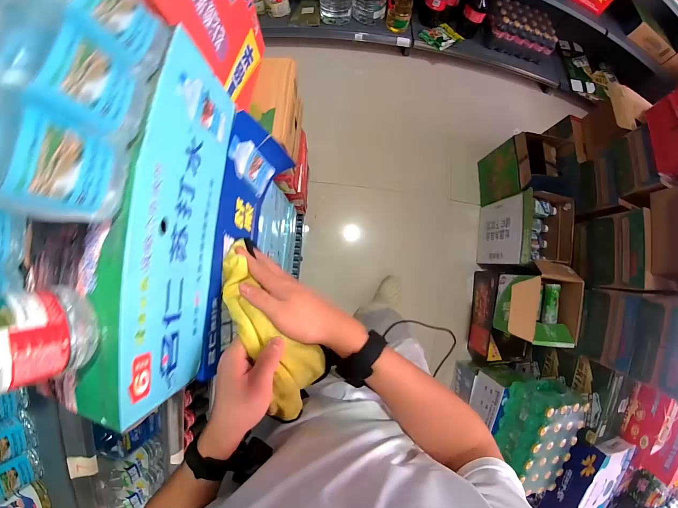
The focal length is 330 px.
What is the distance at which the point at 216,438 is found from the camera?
0.29 m

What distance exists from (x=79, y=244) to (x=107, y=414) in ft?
0.46

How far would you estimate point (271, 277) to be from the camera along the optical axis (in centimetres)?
39.2

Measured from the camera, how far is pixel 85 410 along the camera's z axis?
7.45 inches

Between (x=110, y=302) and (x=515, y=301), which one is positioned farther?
(x=515, y=301)

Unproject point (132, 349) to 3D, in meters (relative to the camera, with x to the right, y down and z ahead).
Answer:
(-0.157, 0.075, 0.209)

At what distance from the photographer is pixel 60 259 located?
19.1 cm

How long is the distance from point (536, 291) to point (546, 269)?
88 mm

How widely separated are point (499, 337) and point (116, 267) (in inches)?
52.67

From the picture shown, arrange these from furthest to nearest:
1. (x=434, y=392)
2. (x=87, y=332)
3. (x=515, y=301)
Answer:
(x=515, y=301)
(x=434, y=392)
(x=87, y=332)

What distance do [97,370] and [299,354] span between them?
0.728ft

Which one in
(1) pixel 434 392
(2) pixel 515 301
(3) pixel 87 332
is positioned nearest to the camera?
(3) pixel 87 332

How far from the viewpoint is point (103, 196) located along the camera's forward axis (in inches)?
6.66

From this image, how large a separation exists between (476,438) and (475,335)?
1088 millimetres

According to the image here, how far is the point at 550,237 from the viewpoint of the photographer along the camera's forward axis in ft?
3.66

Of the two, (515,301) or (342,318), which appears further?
(515,301)

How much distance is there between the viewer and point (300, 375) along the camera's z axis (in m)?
0.37

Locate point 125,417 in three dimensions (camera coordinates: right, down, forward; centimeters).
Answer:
(-16.2, 13.0, 19.3)

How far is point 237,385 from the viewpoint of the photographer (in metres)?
0.30

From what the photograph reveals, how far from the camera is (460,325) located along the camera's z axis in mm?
1431

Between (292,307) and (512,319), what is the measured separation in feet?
2.64

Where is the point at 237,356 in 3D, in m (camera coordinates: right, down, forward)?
(-0.107, 0.111, 0.329)

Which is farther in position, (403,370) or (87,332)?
(403,370)
